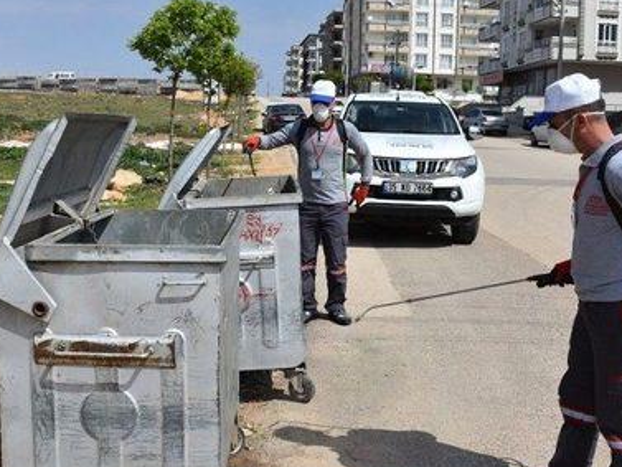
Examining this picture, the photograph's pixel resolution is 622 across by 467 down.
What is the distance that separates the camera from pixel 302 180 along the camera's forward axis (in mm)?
7093

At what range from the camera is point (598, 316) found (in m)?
3.82

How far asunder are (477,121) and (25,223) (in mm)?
46464

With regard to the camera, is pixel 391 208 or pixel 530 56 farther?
pixel 530 56

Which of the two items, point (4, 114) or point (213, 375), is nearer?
point (213, 375)

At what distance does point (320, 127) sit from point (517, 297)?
8.82 feet

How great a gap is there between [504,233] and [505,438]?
329 inches

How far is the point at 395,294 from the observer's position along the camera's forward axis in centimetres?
885

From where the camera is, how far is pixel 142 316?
3.43 meters

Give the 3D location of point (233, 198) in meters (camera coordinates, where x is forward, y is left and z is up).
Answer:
(5.28, 0.42, 0.19)

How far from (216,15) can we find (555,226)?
10447 millimetres

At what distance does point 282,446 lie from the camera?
4830mm

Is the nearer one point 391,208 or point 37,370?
point 37,370

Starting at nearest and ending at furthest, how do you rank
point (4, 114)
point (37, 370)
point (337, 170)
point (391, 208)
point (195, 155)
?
1. point (37, 370)
2. point (195, 155)
3. point (337, 170)
4. point (391, 208)
5. point (4, 114)

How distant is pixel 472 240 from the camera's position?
39.2 feet

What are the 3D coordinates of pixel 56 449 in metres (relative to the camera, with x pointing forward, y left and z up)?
(3.49, 0.92, -0.79)

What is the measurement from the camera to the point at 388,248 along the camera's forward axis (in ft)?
37.9

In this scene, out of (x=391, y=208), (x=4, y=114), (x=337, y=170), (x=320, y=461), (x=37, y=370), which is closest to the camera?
(x=37, y=370)

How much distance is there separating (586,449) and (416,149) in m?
7.72

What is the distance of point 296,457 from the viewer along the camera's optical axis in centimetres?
468

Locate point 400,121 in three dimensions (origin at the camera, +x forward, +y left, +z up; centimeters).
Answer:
(1265, -116, 147)

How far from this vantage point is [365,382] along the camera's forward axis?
599cm

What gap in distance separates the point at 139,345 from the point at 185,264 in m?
0.33
